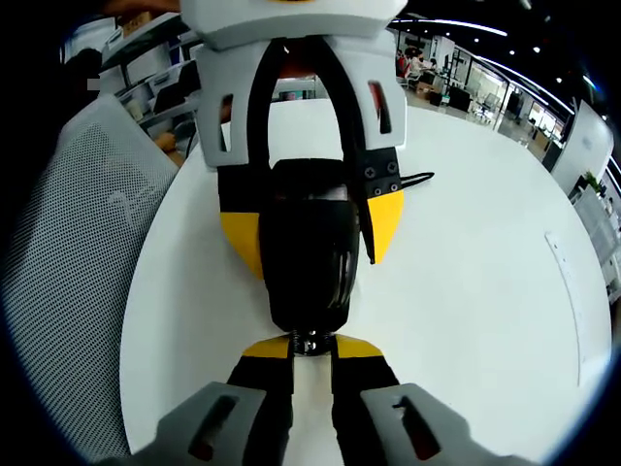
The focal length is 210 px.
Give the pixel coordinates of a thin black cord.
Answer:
(416,179)

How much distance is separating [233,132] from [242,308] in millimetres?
115

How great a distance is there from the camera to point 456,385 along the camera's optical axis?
0.309 ft

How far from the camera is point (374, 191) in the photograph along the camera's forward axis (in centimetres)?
9.7

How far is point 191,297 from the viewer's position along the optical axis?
139 millimetres

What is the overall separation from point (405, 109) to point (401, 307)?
0.420ft

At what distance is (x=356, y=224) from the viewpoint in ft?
0.294

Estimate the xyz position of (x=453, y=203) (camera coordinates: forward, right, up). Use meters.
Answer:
(0.199, 0.164, 0.044)

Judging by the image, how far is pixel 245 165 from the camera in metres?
0.088

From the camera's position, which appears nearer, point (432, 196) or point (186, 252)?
point (186, 252)

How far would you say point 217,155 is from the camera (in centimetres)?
8.5

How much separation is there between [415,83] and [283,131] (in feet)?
15.123

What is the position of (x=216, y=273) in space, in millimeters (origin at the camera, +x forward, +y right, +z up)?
(152, -79, -27)

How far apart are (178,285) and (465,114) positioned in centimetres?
498.4

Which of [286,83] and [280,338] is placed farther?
[286,83]

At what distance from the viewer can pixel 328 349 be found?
0.362 ft

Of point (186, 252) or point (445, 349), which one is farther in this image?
point (186, 252)

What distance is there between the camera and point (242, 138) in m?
0.081
